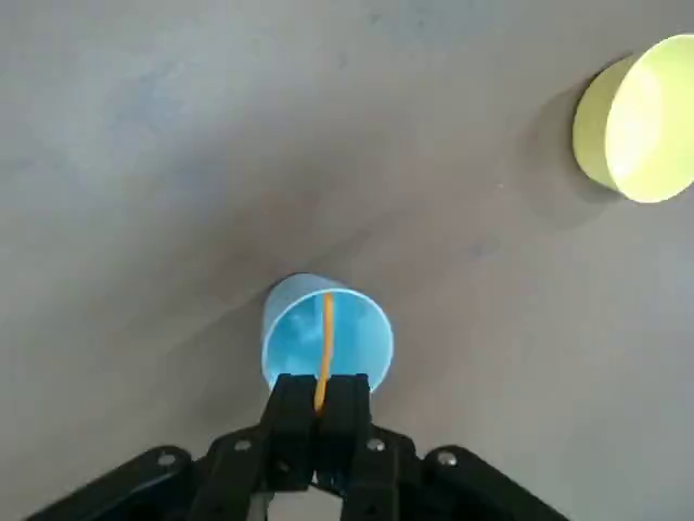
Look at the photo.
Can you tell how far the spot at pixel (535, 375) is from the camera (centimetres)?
Somewhere near 41.0 cm.

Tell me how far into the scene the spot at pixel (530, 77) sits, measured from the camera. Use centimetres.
I'd say 31.5 cm.

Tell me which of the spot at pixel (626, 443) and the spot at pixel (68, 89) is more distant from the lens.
That would be the spot at pixel (626, 443).

